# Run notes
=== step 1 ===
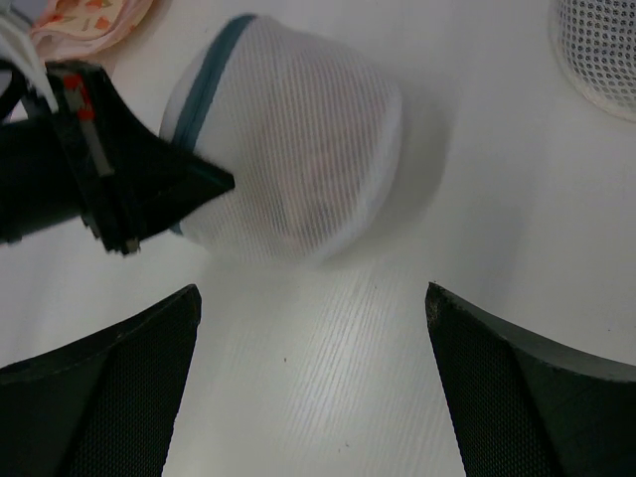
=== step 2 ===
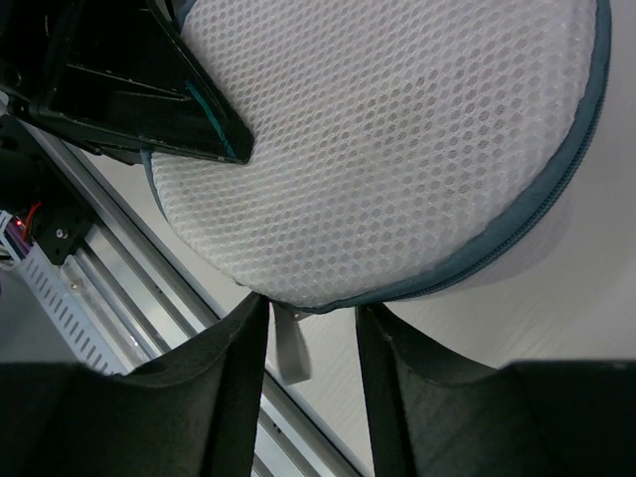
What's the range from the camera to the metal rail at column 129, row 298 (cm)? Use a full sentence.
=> Looking through the camera, the metal rail at column 129, row 298 is about 36cm away.
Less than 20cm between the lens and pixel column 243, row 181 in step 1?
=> No.
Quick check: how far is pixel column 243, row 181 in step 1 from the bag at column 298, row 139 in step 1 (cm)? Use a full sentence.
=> Going straight from pixel column 243, row 181 in step 1 to the bag at column 298, row 139 in step 1 covers 5cm.
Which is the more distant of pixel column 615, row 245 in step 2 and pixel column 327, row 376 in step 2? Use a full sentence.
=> Given pixel column 615, row 245 in step 2 and pixel column 327, row 376 in step 2, the farther one from the lens is pixel column 327, row 376 in step 2.
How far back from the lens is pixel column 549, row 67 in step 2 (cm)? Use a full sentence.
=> From where the picture was taken, pixel column 549, row 67 in step 2 is about 10cm away.
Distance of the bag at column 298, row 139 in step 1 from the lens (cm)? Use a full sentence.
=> The z-distance from the camera to the bag at column 298, row 139 in step 1 is 26cm.
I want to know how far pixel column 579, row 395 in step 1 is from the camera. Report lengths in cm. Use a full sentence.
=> From where the picture was taken, pixel column 579, row 395 in step 1 is about 6cm away.
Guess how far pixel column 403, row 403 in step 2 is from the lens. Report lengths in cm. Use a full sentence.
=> By my estimate, pixel column 403, row 403 in step 2 is 7cm from the camera.
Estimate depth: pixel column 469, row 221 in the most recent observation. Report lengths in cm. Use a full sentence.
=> In camera coordinates, pixel column 469, row 221 in the most recent observation has a depth of 10cm.
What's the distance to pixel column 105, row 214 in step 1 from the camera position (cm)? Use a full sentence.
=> The range from the camera to pixel column 105, row 214 in step 1 is 21cm.
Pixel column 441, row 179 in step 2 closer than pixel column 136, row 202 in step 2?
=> Yes.
